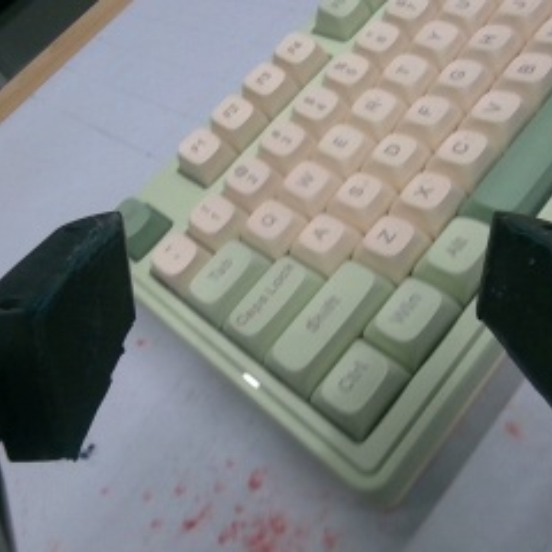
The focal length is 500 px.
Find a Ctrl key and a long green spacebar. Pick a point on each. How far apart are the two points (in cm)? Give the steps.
Ctrl key: at (364, 385), depth: about 12.7 cm
Long green spacebar: at (516, 189), depth: about 14.1 cm
Difference across the image: about 7.0 cm
Depth difference = 14.1 - 12.7 = 1.4 cm
Distance = sqrt(difference across the image^2 + depth difference^2) = sqrt(7.0^2 + 1.4^2) = 7.1 cm
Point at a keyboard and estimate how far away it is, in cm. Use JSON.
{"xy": [431, 113], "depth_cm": 16.5}
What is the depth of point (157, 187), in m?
0.20
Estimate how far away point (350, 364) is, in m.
0.13
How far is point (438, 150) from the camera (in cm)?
15.8
